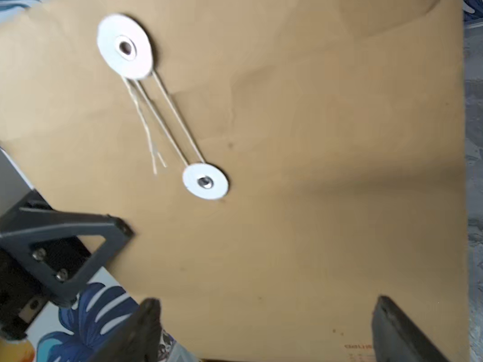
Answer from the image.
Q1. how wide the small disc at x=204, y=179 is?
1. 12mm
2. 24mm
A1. 2. 24mm

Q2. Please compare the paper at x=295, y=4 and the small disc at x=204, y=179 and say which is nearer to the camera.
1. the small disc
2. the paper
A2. 2. the paper

